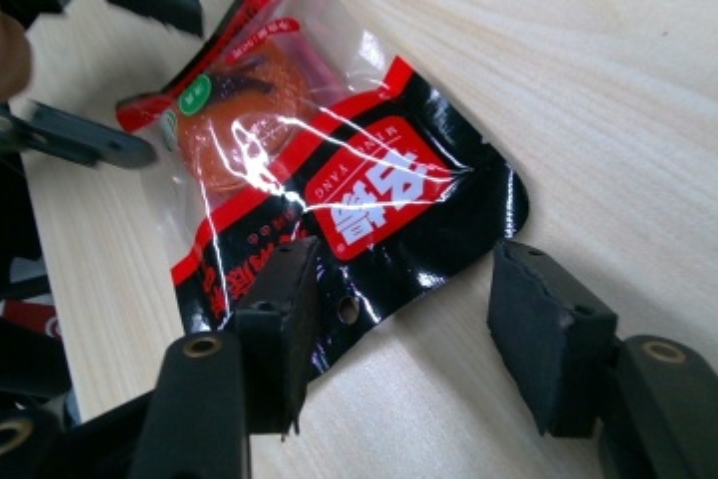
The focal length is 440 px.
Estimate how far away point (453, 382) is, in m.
0.114
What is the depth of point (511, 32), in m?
0.138
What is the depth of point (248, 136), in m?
0.153
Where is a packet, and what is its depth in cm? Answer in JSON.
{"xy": [314, 144], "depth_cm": 14.3}
